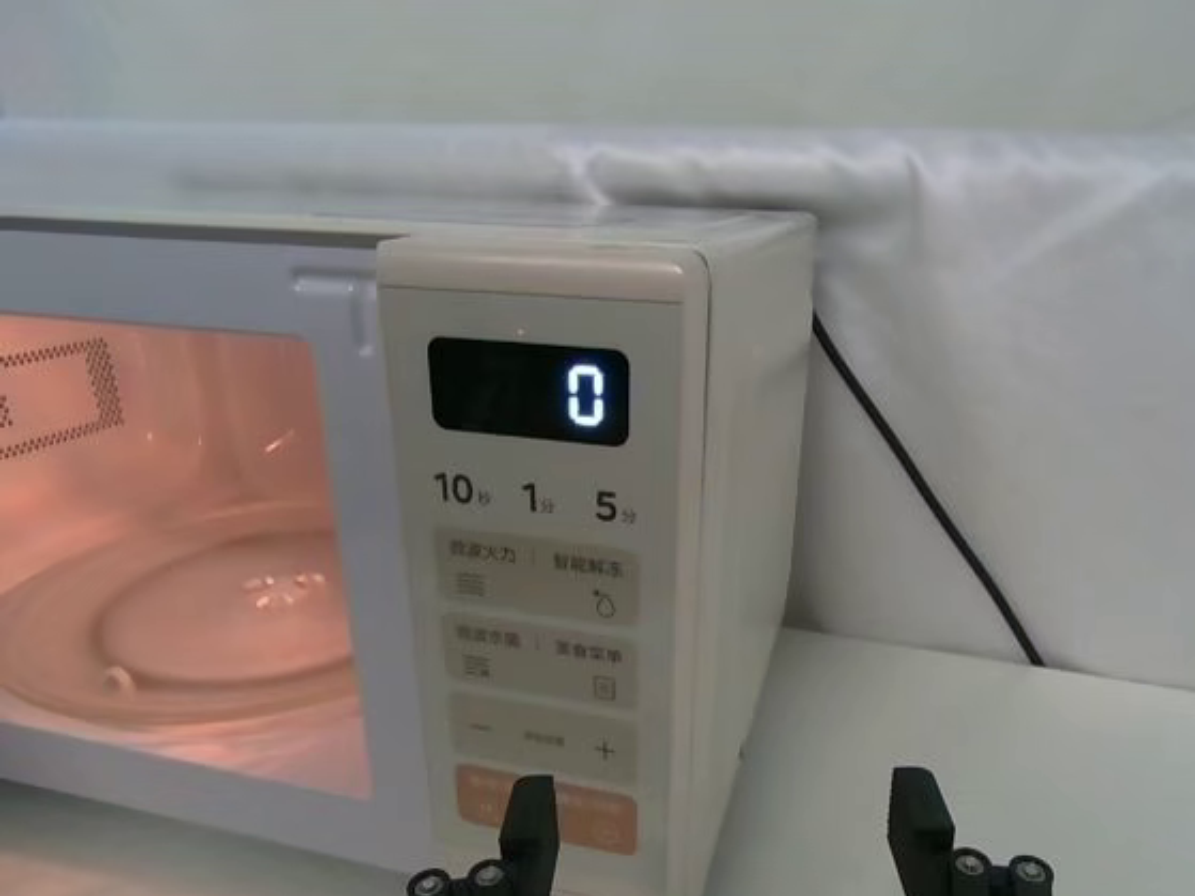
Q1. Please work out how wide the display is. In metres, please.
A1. 0.023 m.

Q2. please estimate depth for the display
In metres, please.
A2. 0.207 m.

